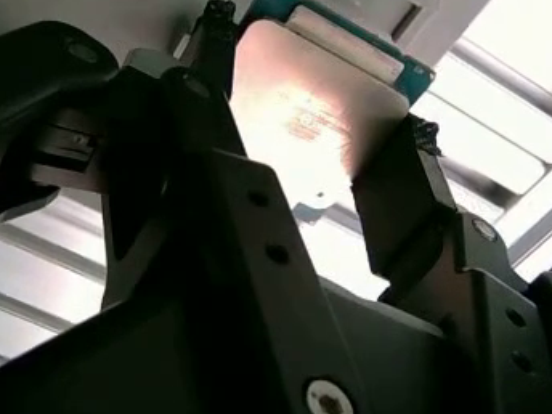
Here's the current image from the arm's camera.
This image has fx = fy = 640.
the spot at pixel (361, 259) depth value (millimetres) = 265
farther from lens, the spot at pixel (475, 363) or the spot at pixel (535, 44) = spot at pixel (535, 44)
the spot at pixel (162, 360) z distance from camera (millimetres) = 70
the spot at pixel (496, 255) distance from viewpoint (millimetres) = 115
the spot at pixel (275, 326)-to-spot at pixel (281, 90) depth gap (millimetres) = 70
